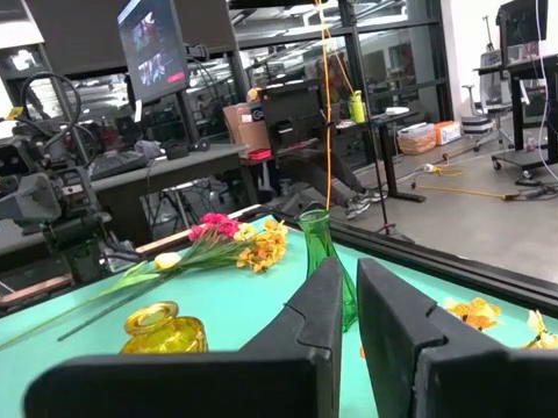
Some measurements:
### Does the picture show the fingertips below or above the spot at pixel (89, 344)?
above

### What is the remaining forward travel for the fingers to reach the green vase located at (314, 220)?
approx. 22.9 centimeters

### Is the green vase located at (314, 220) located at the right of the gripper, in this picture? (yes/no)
no

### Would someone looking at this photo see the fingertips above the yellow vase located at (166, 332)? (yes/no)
yes

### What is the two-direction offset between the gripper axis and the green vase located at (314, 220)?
left 1.6 centimeters / down 7.8 centimeters

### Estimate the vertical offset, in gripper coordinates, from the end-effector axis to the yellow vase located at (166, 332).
down 14.8 centimeters

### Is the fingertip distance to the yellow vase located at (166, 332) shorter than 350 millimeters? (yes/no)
yes

